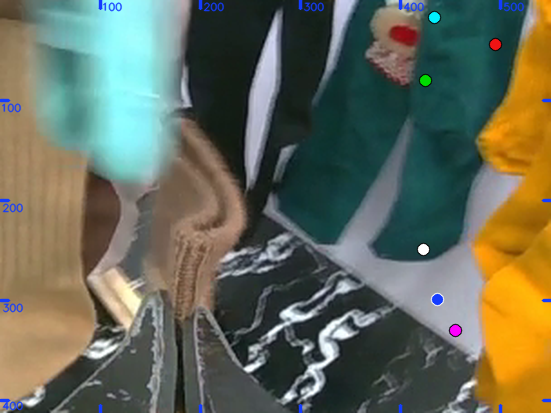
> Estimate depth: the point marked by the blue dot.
0.700m
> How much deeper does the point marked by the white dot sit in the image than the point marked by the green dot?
0.138m
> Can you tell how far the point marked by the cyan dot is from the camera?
0.506m
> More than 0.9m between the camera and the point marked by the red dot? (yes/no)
no
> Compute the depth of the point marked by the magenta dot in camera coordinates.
0.702m
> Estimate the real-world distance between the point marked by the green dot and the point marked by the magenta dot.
0.279m
